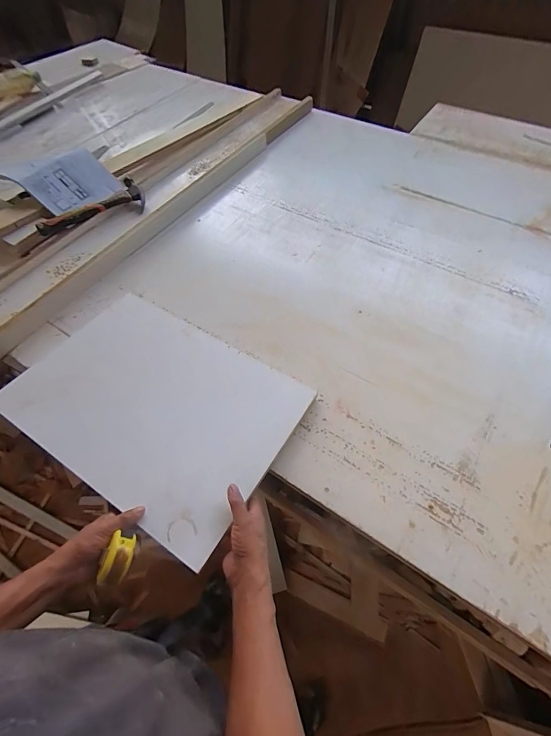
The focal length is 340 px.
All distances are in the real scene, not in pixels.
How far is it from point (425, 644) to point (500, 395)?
33.76 inches

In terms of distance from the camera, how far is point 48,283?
30.45 inches

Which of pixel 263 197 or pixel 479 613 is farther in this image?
pixel 263 197

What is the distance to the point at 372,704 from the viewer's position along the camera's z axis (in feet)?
3.23

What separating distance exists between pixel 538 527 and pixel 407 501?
0.632 feet

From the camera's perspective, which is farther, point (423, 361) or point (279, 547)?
point (279, 547)

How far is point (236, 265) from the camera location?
82.0 centimetres

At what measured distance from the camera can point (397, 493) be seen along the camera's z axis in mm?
545

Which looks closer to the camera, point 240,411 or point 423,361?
point 423,361

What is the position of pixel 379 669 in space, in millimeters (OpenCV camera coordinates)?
(312, 906, 1016)

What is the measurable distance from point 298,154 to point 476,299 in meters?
0.70

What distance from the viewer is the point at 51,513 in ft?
4.02

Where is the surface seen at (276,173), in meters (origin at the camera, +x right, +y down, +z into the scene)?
(0.004, -0.590, 1.025)

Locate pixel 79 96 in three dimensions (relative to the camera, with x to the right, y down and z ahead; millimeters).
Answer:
(-735, -1018, 1270)

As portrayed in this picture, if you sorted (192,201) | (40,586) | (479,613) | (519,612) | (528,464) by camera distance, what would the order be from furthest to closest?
(192,201), (479,613), (528,464), (519,612), (40,586)

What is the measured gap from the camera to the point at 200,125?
1.14 meters

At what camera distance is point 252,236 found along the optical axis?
877 mm

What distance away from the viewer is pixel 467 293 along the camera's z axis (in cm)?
76.2

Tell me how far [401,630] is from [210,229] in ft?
4.29

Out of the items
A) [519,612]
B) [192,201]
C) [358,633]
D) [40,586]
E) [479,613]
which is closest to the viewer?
[40,586]

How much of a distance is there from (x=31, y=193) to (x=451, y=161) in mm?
1183

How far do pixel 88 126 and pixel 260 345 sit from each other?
1075mm

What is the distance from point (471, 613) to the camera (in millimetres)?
621
